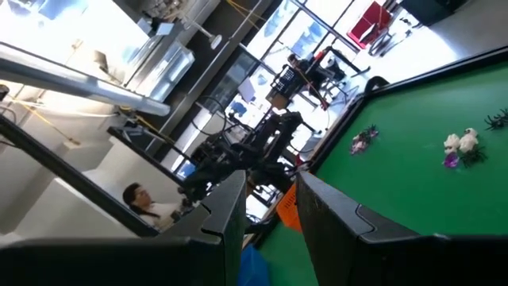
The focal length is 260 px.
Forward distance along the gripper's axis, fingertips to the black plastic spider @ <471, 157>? 19.6 cm
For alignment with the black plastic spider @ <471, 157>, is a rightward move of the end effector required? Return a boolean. true
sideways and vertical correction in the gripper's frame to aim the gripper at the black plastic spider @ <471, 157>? right: 26.4 cm, down: 7.5 cm
